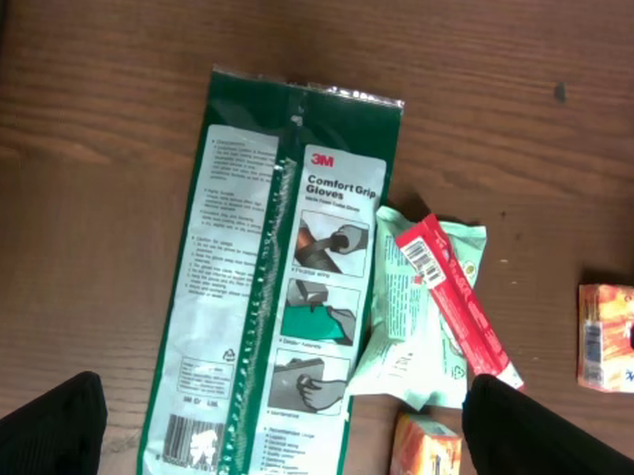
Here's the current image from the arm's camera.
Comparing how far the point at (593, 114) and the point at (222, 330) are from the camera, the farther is the point at (593, 114).
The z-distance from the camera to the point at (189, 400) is 0.28 m.
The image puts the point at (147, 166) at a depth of 0.30 m.
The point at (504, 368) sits 0.32 m from the camera.
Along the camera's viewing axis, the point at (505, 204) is 0.35 m out.
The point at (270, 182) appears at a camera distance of 0.30 m.
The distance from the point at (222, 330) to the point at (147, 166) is 0.13 m.
